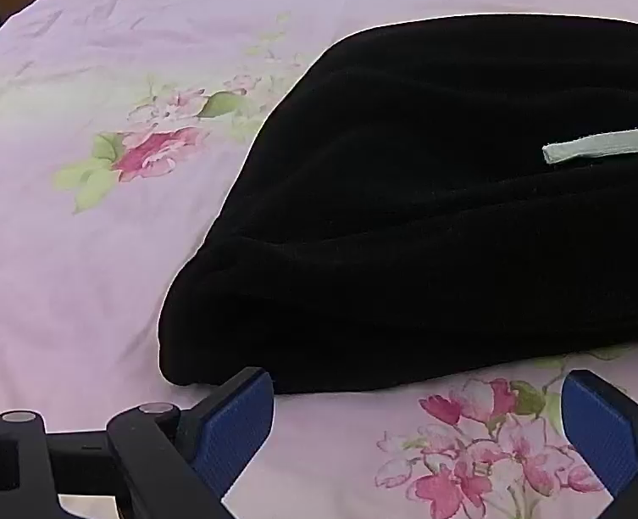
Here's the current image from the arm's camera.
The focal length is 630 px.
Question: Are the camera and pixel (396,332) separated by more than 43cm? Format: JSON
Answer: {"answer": false}

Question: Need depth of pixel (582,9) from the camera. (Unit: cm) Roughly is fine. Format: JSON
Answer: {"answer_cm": 57}

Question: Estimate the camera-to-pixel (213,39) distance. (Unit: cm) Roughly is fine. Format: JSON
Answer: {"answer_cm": 61}

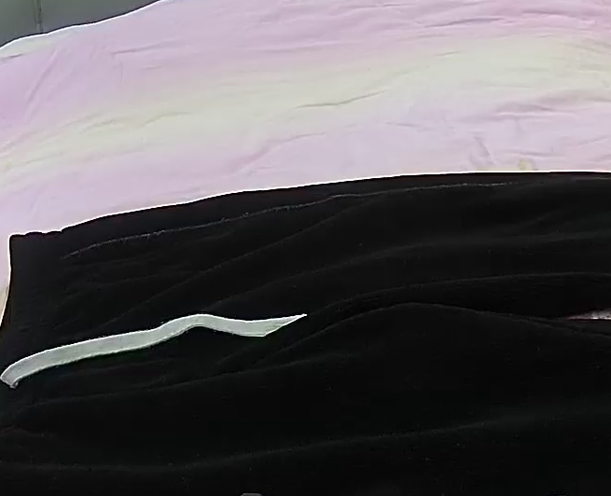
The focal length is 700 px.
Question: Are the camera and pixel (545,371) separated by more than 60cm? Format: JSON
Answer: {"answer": false}

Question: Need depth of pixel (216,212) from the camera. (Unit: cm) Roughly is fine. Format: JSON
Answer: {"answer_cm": 68}

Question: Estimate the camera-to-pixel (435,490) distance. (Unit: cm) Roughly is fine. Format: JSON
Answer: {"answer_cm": 39}

